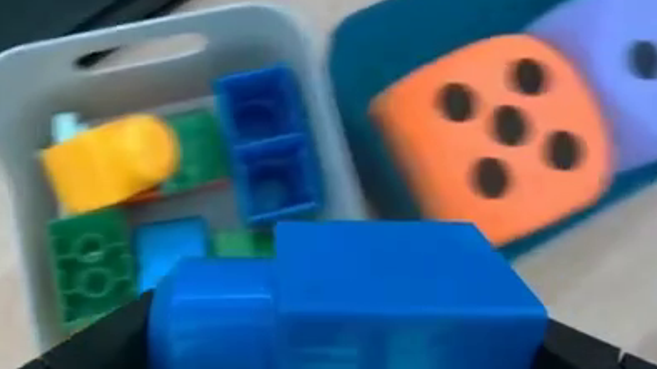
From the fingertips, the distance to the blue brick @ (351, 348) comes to 3 centimeters.
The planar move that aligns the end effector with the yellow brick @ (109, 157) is 7 centimeters left and 0 centimeters up.
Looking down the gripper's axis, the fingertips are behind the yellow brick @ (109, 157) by 12 centimeters.
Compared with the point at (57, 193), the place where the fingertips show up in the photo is lower.
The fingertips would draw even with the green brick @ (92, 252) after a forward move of 12 centimeters.
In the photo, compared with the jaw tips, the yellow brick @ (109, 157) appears higher.
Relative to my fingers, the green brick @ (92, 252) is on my left.
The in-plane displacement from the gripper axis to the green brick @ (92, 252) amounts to 8 centimeters left and 4 centimeters down.
